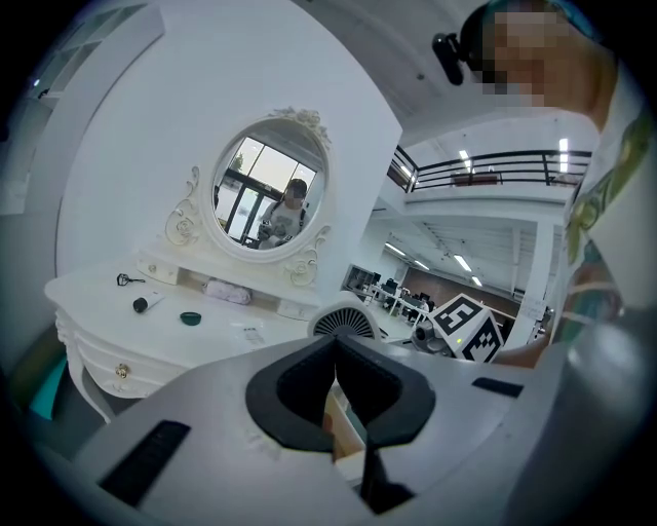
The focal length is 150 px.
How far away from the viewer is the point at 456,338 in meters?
0.129

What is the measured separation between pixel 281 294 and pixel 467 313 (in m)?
0.548

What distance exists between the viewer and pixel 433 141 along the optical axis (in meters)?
3.190

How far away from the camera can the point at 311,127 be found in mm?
549

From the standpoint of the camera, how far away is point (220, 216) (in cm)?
51.7

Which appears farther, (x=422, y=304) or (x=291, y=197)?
(x=422, y=304)

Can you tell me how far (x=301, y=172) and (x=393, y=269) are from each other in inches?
198.88

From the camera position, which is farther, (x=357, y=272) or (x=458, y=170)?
(x=357, y=272)

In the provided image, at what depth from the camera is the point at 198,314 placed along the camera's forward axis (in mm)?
334

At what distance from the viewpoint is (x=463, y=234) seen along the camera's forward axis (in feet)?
8.996

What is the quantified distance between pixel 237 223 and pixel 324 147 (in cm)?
50.0

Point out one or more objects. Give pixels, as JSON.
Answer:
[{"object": "oval mirror", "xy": [270, 198]}]

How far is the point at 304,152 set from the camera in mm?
607

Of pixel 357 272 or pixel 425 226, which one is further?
pixel 357 272

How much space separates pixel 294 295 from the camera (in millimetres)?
607

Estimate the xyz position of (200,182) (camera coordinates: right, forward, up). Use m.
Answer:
(-0.489, 0.442, 0.296)

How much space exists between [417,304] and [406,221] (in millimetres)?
3172

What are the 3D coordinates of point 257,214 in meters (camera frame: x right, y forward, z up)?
(-0.312, 0.603, 0.199)
